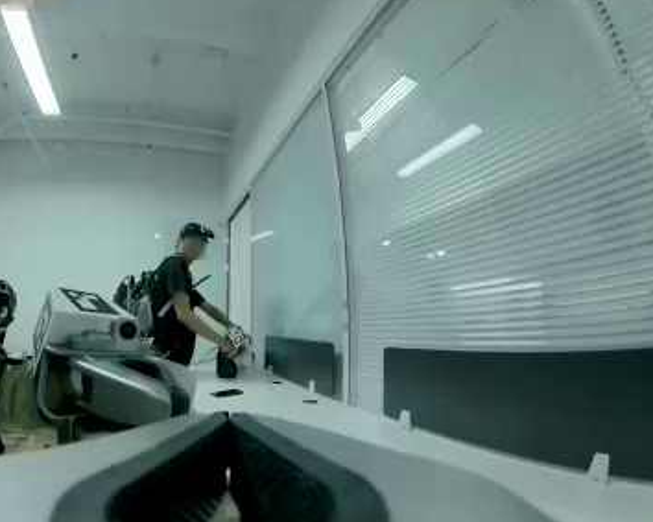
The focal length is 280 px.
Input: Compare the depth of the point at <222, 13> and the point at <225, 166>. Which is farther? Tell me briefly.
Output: Probably the point at <225, 166>.
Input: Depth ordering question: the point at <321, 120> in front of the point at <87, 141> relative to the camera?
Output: yes
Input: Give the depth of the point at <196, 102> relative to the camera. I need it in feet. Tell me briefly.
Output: Roughly 8.3 ft from the viewpoint.
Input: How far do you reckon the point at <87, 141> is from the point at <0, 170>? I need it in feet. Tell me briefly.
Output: Looks like 3.8 ft.
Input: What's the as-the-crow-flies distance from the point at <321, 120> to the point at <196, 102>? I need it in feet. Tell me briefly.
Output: 6.5 ft or so.
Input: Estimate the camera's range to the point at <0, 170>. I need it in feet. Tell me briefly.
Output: 5.6 ft or so.
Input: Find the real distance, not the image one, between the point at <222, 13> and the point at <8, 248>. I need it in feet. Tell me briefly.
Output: Around 10.5 ft.
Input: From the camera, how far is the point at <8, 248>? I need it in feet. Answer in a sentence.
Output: It's about 5.6 ft away.
